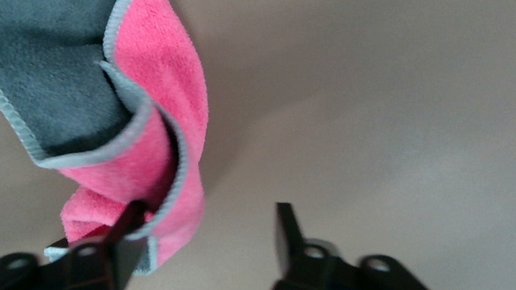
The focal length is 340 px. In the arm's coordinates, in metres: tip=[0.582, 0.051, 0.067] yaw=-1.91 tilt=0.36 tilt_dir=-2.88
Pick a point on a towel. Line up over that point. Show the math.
Towel: pixel (85, 57)
Going straight down, the gripper lands at: (207, 197)
Gap right in the picture ≈ -0.053 m
Gap up in the picture ≈ 0.070 m
Picture right, in the arm's axes = (cos(yaw), sin(yaw)) = (cos(-1.91), sin(-1.91)) = (-0.333, -0.943)
Picture up, in the arm's axes = (-sin(yaw), cos(yaw)) = (0.943, -0.333)
Move = gap right * picture right + gap up * picture up = -0.053 * (-0.333, -0.943) + 0.070 * (0.943, -0.333) = (0.084, 0.027) m
Goal = tip + move = (0.582, 0.051) + (0.084, 0.027) = (0.666, 0.078) m
Length of the move = sqrt(0.084^2 + 0.027^2) = 0.088 m
Already lined up (within 0.02 m)? 0.088 >= 0.02, so no
